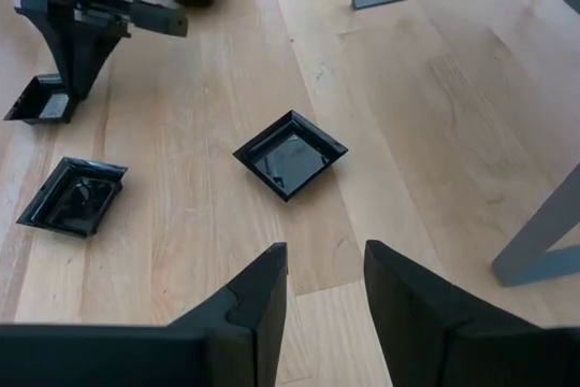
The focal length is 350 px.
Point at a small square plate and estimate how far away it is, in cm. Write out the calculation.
Location: (45, 105)
Edges: (18, 100), (75, 98)
Span in the image = sqrt((75 - 18)^2 + (100 - 98)^2) = 57 px
Actual span: about 5.2 cm
Depth = focal length * actual span / span in the image = 350 * 5.2 / 57 = 31.9 cm
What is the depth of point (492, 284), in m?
0.21
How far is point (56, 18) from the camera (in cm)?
29.0
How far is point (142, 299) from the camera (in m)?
0.23
